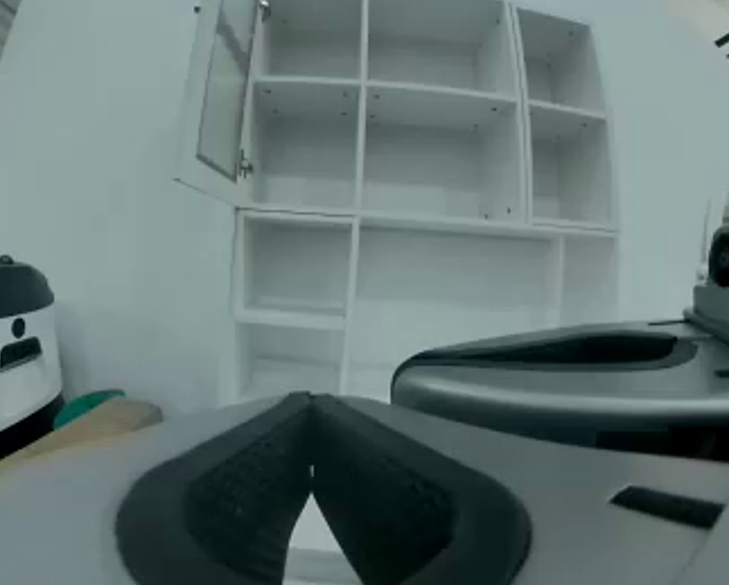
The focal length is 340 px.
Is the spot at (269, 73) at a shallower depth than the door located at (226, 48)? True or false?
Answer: false
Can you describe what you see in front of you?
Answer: I see a mostly empty white shelving unit against a pale wall, with gray and black gripper parts in the foreground and a white and dark appliance at the left edge.
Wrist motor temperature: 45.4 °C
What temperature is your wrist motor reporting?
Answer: 45.4 °C
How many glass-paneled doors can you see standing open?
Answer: There is one open glass-paneled door.
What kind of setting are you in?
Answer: Indoors, in a room
